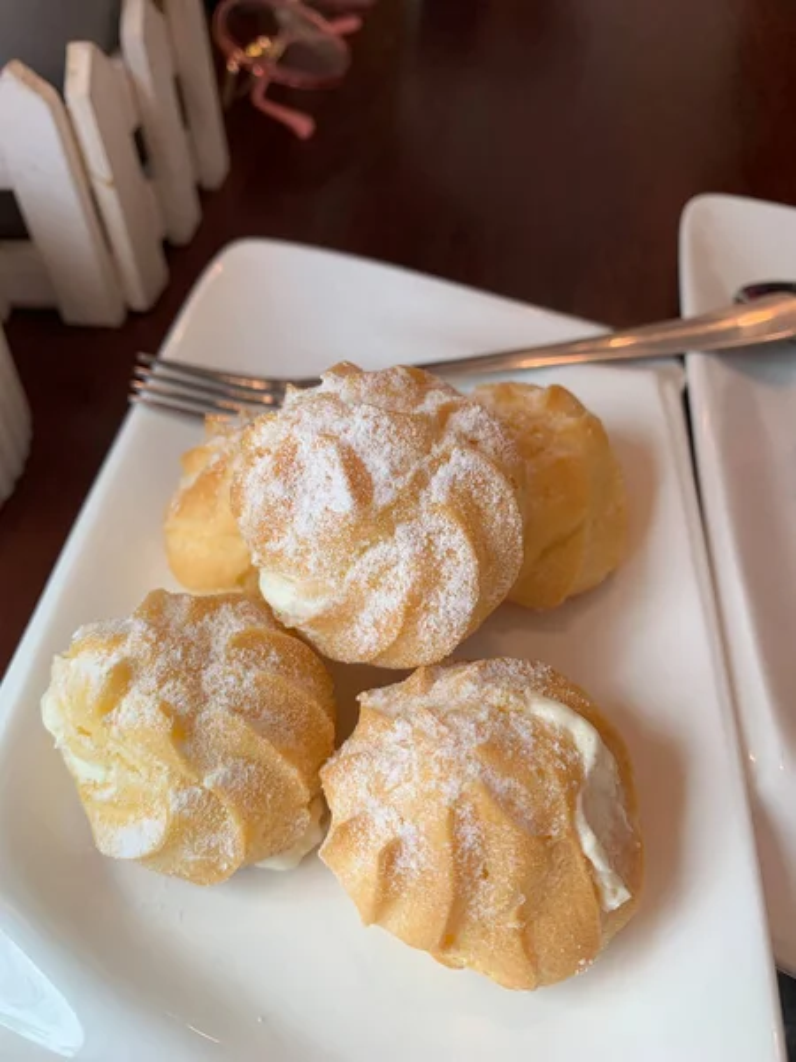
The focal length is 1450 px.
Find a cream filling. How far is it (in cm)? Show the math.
Pixel: (591, 795)
Edge pixels: (565, 705), (621, 905)
Span in pixels = sqrt((621 - 565)^2 + (905 - 705)^2) = 208 px
Physical span ≈ 3.4 cm
Distance = focal length * physical span / span in pixels = 1450 * 3.4 / 208 = 23.7 cm
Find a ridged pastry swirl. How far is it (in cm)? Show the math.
Pixel: (487, 820)
Edge pixels: (377, 692), (597, 954)
Span in pixels = sqrt((597 - 377)^2 + (954 - 692)^2) = 342 px
Physical span ≈ 5.5 cm
Distance = focal length * physical span / span in pixels = 1450 * 5.5 / 342 = 23.3 cm
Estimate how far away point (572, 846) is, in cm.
23.2
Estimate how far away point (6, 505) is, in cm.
31.7
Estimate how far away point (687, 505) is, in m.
0.295
